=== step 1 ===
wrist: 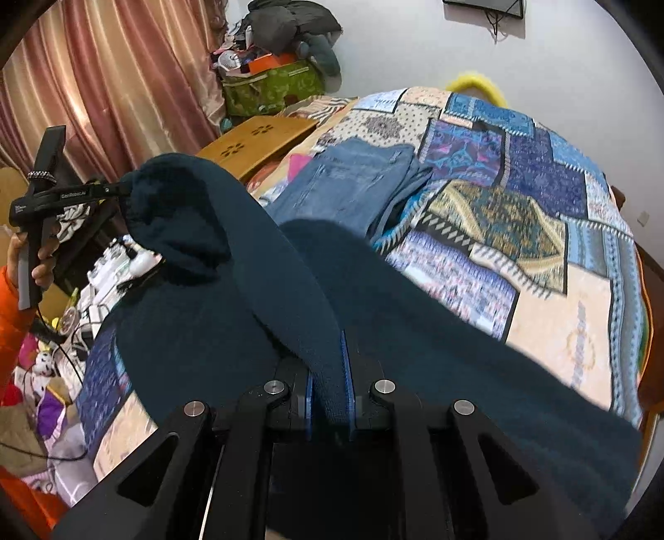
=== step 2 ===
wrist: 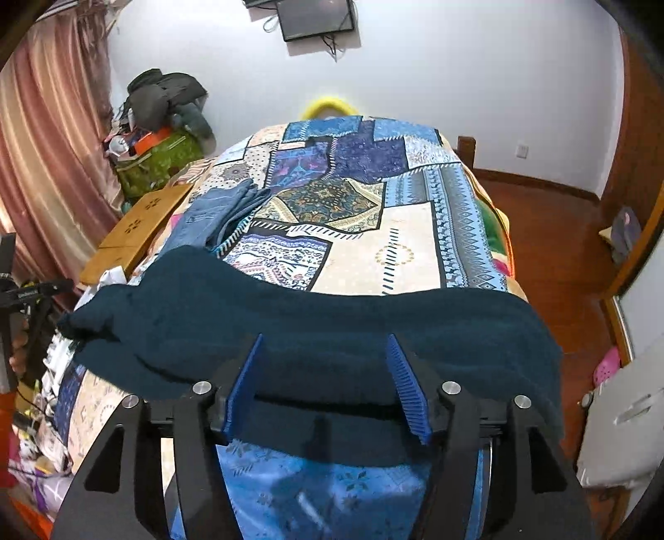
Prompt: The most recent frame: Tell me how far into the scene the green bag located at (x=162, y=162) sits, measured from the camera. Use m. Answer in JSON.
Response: {"value_m": 1.296}

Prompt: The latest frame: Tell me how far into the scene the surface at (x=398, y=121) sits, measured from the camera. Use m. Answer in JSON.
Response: {"value_m": 0.691}

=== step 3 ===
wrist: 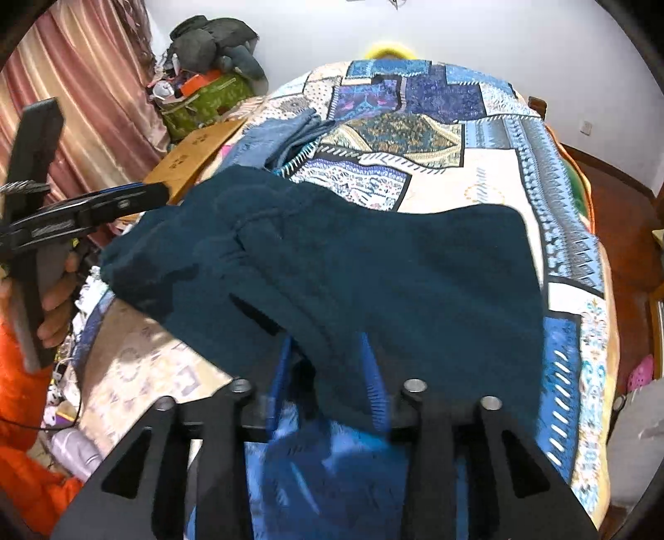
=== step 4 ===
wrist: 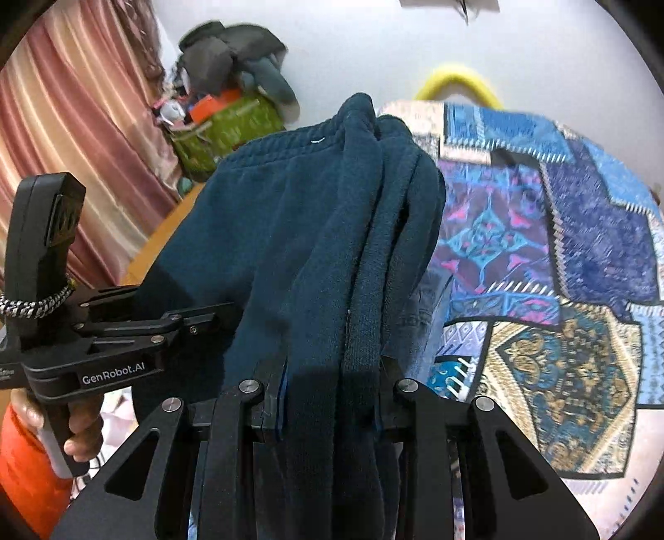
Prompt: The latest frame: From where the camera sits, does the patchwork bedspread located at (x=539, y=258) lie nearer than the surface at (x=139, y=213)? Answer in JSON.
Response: {"value": true}

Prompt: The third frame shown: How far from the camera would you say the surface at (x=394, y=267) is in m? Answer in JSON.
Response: {"value_m": 0.168}

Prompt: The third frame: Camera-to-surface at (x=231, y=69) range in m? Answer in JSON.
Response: {"value_m": 1.204}

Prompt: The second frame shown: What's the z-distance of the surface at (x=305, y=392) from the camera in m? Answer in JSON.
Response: {"value_m": 0.185}

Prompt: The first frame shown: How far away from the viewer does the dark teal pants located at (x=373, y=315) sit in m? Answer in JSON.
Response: {"value_m": 0.195}

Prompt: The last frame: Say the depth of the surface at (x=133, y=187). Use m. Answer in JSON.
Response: {"value_m": 1.122}

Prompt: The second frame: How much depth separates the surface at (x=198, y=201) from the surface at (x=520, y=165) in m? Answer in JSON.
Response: {"value_m": 0.658}

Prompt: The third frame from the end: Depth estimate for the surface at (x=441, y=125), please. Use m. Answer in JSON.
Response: {"value_m": 1.241}

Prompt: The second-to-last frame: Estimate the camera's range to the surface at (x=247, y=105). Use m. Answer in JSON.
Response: {"value_m": 0.944}

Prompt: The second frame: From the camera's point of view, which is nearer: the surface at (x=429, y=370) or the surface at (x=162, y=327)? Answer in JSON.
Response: {"value": "surface at (x=429, y=370)"}

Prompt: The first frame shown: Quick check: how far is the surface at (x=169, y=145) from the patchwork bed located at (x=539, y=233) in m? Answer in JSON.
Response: {"value_m": 1.799}

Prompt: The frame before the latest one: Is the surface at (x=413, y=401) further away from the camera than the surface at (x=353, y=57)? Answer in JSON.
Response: {"value": false}

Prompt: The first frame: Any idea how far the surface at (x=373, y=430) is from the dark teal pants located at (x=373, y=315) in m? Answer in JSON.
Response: {"value_m": 0.134}

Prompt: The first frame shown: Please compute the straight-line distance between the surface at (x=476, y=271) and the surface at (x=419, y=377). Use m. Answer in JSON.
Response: {"value_m": 0.177}

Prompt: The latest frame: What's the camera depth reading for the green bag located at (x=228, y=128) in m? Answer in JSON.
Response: {"value_m": 1.078}

